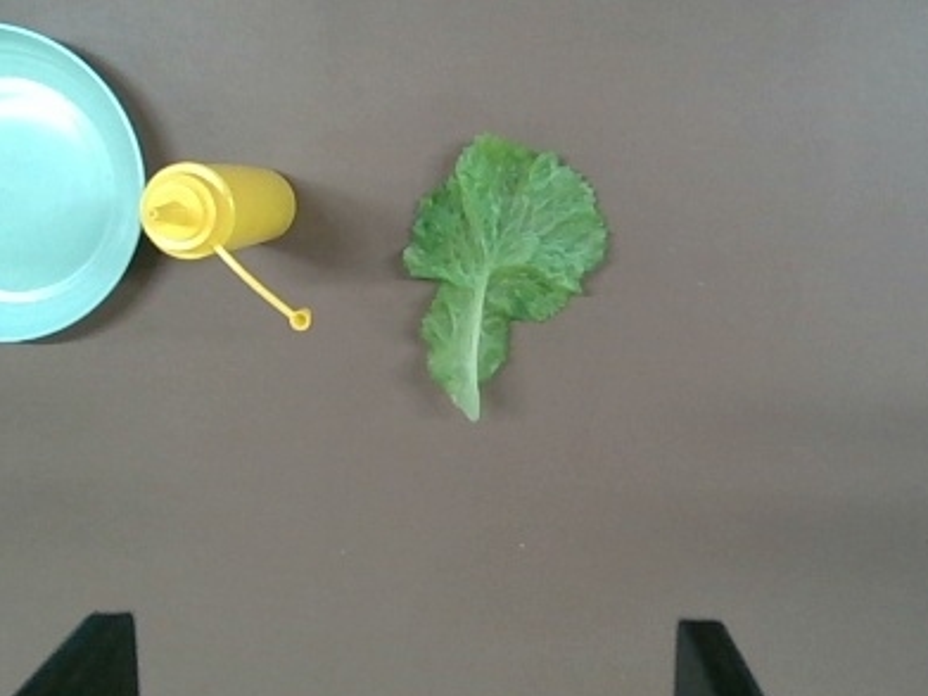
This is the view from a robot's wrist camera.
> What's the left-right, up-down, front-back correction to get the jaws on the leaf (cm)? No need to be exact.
Right: 4 cm, up: 5 cm and forward: 42 cm.
